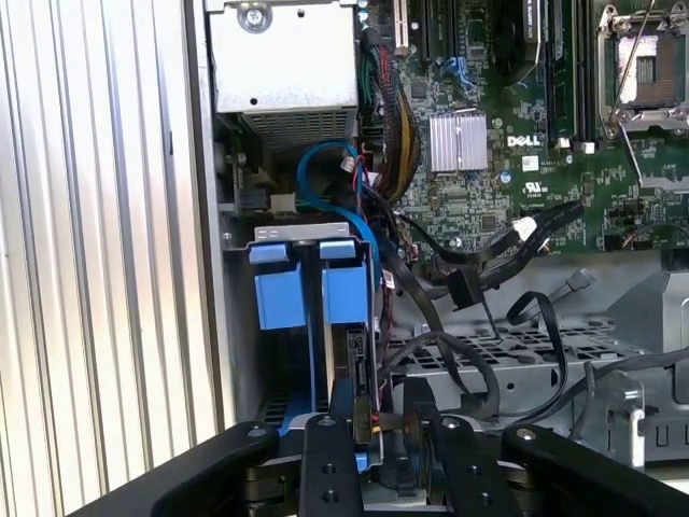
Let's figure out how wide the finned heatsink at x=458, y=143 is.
1.6 in.
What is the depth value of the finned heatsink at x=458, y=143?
12.8 in.
